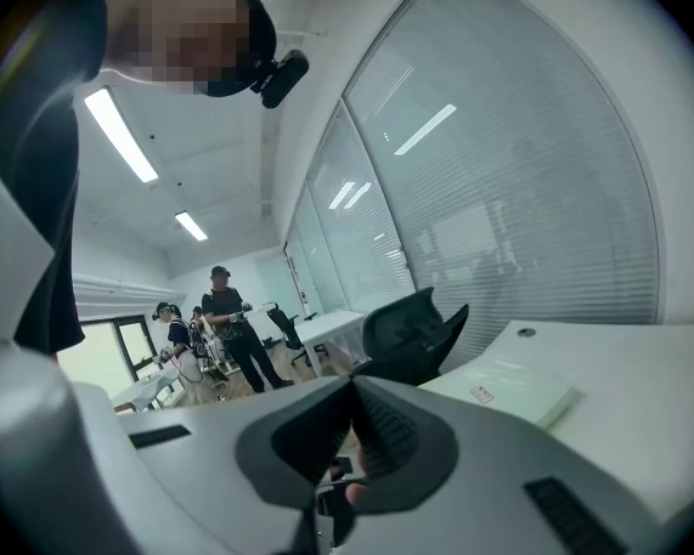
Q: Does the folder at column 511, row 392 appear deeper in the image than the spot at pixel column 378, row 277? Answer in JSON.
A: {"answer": false}
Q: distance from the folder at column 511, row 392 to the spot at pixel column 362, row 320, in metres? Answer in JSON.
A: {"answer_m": 1.38}
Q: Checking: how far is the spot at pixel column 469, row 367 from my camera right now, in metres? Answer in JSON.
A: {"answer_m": 0.38}
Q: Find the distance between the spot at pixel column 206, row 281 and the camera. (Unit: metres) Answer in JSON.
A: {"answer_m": 3.74}
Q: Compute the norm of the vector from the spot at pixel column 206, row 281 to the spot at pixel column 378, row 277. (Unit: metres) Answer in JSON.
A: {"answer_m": 4.28}
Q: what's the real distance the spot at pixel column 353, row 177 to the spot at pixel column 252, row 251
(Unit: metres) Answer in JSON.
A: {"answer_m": 3.74}
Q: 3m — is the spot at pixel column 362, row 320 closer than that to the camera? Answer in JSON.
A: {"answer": true}
